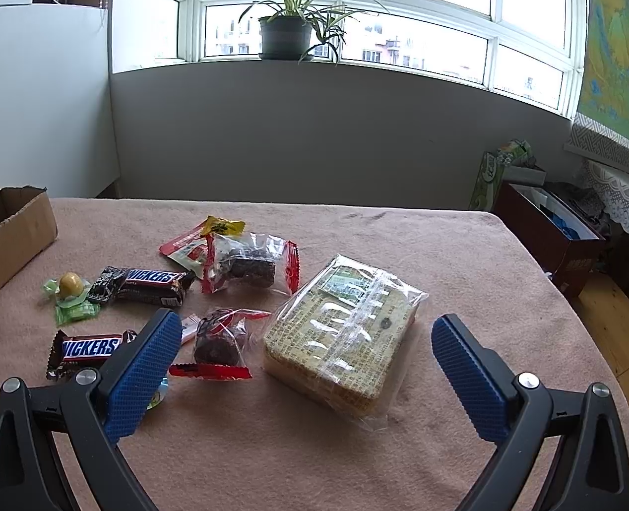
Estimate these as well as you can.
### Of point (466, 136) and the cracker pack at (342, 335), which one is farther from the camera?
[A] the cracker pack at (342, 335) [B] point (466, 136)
[B] point (466, 136)

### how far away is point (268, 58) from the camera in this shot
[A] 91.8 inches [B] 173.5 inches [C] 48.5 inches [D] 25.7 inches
[D] 25.7 inches

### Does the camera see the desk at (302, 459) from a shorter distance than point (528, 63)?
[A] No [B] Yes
[B] Yes

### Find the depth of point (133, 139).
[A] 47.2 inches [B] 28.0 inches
[B] 28.0 inches

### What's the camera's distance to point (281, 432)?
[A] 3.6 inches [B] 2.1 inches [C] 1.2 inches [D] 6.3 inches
[D] 6.3 inches

